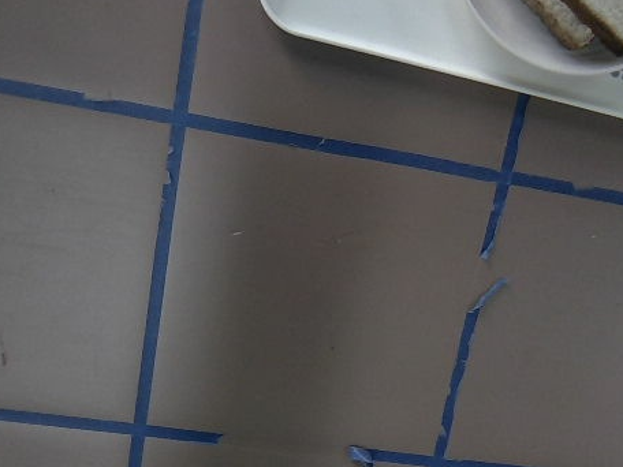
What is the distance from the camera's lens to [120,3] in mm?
429

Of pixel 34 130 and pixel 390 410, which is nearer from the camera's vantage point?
pixel 34 130

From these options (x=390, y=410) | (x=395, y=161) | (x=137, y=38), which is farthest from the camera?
(x=390, y=410)

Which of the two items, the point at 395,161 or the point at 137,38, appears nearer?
the point at 137,38

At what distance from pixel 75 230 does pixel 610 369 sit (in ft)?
1.407

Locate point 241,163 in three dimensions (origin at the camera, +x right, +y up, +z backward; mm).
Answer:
(-50, 50, -453)

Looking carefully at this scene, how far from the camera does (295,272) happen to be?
46.9 centimetres

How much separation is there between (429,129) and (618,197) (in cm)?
15.8

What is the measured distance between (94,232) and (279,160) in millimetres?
141

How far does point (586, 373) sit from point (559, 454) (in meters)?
0.073

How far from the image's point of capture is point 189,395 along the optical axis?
478mm

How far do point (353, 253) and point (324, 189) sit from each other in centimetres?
5.2

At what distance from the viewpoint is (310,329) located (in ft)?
1.568

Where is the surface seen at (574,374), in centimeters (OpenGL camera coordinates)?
(21.3, -11.4, -50.6)

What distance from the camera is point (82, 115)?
0.437 meters

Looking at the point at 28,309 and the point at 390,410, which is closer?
the point at 28,309

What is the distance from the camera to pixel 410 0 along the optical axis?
0.446 metres

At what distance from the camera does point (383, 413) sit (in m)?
0.495

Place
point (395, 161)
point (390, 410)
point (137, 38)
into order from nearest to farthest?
point (137, 38)
point (395, 161)
point (390, 410)

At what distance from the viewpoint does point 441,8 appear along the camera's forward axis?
449 mm

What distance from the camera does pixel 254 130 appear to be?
0.450m

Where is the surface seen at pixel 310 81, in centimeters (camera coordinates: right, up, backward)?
(0.0, 10.6, -44.9)

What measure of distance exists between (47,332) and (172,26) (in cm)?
23.4
